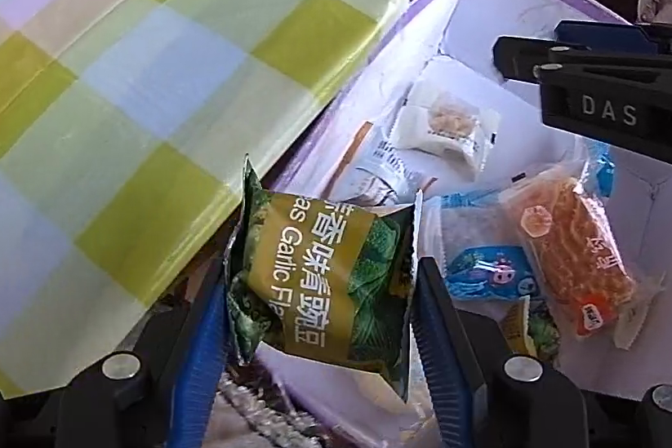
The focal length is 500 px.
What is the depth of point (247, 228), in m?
0.116
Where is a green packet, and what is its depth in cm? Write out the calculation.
Pixel: (318, 277)
Endpoints: (308, 357), (342, 204)
Size in pixels = sqrt((342 - 308)^2 + (357 - 204)^2) = 157 px
Actual size ≈ 3.6 cm
Depth = focal length * actual size / size in pixels = 500 * 3.6 / 157 = 11.5 cm
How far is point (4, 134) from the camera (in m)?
0.191
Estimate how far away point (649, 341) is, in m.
0.260
